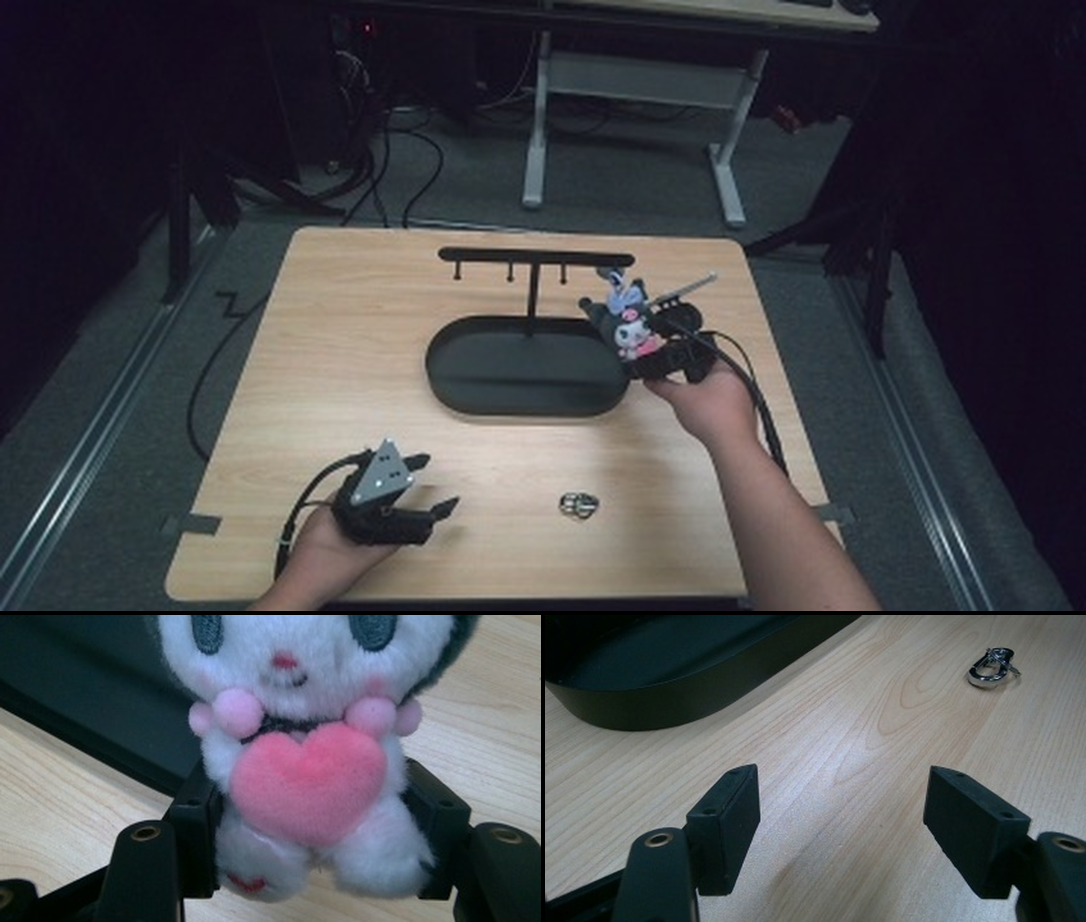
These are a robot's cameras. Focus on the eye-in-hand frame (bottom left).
distance the tray at (71,682) to the surface at (11,693) (metres): 0.043
distance the surface at (416,755) to the surface at (432,746) (metres): 0.011
distance the surface at (21,775) to the surface at (18,767) (metres): 0.006
distance the surface at (108,644) to the surface at (484,835) (metres): 0.233
camera range to the surface at (484,835) (metres): 0.068
the surface at (21,775) depth (metres): 0.213
the surface at (416,755) or the tray at (71,682) in front: surface at (416,755)
camera-to-surface at (108,644) distance (metres): 0.217
